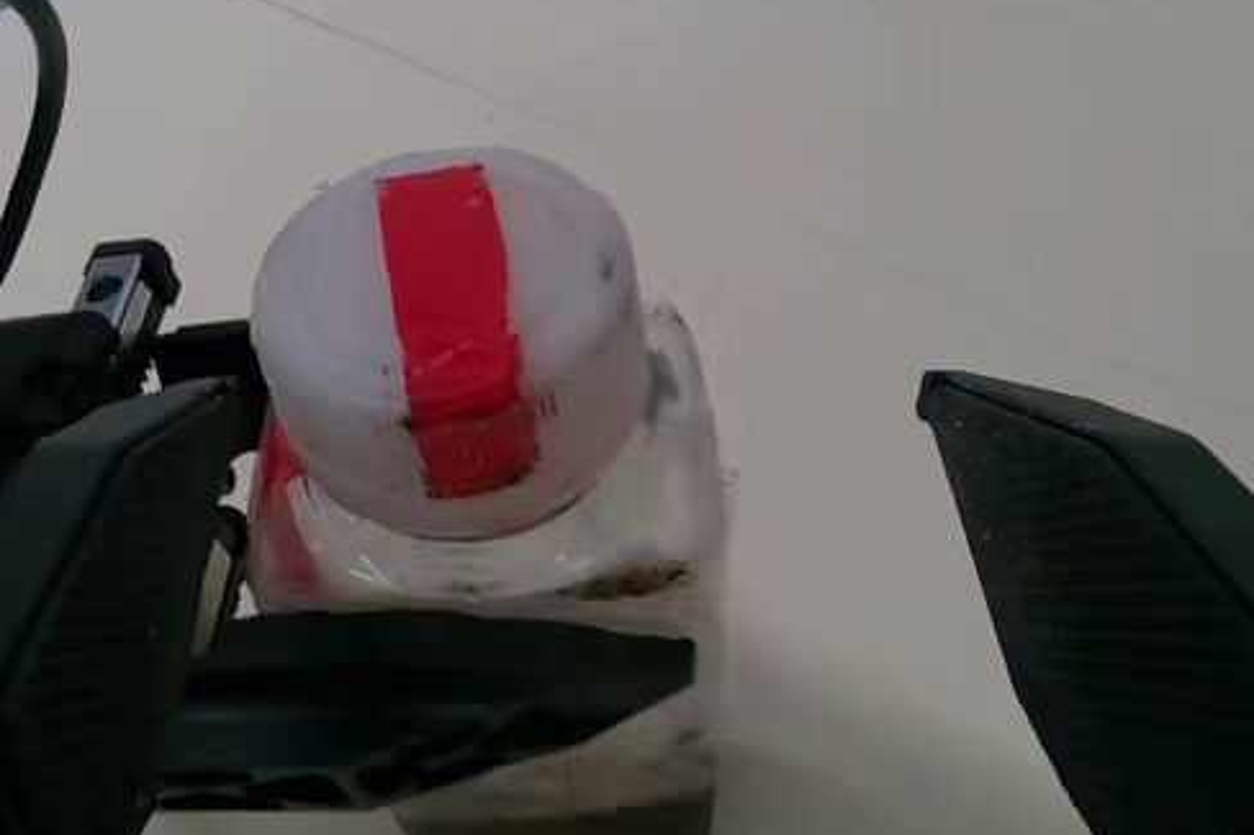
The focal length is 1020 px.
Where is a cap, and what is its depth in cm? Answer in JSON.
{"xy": [450, 345], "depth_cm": 8.7}
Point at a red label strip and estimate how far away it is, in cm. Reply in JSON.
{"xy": [438, 217], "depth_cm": 9.6}
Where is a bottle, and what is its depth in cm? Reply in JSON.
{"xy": [489, 440], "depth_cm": 8.9}
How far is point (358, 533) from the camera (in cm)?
10.8
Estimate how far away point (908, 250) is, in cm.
31.3
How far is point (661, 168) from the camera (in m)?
0.365
